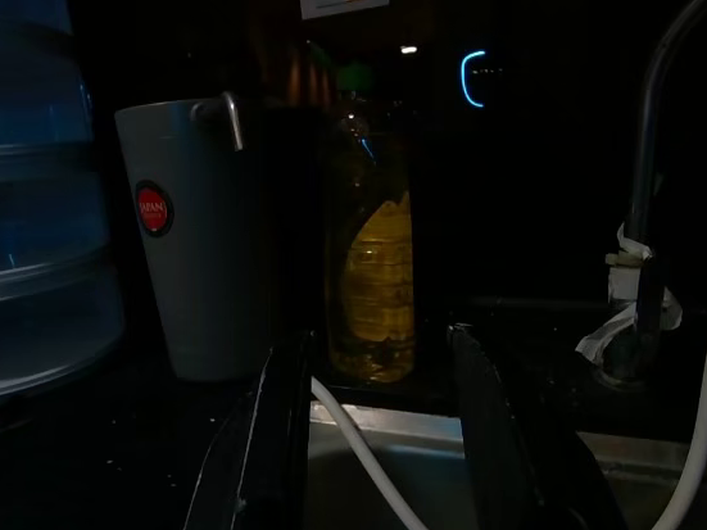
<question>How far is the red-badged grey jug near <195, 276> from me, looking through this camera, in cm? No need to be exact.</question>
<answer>44 cm</answer>
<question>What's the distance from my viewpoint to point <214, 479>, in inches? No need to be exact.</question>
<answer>3 in</answer>
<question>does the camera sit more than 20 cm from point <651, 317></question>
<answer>yes</answer>
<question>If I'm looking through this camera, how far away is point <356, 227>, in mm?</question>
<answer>449 mm</answer>
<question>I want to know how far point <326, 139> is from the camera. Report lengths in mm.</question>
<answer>434 mm</answer>
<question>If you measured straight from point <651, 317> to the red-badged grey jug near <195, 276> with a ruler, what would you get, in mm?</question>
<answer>348 mm</answer>
